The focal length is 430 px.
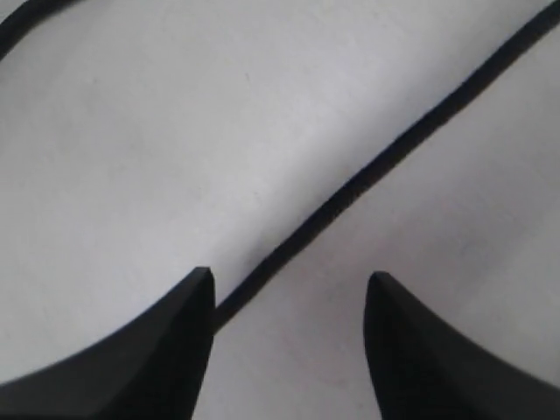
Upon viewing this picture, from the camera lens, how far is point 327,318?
151mm

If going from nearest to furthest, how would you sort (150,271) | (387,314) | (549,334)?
(387,314) < (549,334) < (150,271)

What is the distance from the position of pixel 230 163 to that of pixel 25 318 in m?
0.103

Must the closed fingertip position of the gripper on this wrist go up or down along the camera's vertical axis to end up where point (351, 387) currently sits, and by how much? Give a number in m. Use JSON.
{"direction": "down", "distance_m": 0.033}

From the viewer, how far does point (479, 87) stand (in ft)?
0.464

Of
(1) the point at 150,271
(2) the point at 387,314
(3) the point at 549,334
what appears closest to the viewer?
(2) the point at 387,314

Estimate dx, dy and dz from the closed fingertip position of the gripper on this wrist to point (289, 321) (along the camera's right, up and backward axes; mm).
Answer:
(2, -12, -33)

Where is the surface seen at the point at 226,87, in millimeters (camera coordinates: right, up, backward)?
(-19, 38, -156)

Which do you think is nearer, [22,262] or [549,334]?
[549,334]

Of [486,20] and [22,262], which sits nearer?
[486,20]

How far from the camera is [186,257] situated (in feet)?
0.523

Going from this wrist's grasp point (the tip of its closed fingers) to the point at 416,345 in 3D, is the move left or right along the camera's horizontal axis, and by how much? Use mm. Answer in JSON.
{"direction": "right", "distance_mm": 24}

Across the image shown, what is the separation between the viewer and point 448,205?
0.144 metres

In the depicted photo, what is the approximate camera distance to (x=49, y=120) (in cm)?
16.8

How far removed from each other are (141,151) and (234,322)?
72 millimetres

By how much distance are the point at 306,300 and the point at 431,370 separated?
0.081 meters

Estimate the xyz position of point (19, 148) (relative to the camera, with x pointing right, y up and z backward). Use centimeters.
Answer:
(-10.1, 1.8, -17.0)

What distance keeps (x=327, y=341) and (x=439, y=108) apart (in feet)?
0.289

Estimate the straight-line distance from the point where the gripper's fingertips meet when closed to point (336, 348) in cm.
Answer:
4.1

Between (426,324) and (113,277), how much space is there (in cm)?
12.0

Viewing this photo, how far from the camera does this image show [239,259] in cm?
15.6

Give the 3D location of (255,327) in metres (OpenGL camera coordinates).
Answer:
(-0.008, -0.048, -0.155)

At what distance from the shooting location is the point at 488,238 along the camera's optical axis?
5.60 inches

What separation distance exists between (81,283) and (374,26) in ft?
0.469

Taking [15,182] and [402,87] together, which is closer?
[402,87]

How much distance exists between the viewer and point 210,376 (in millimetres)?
159

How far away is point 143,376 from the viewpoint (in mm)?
65
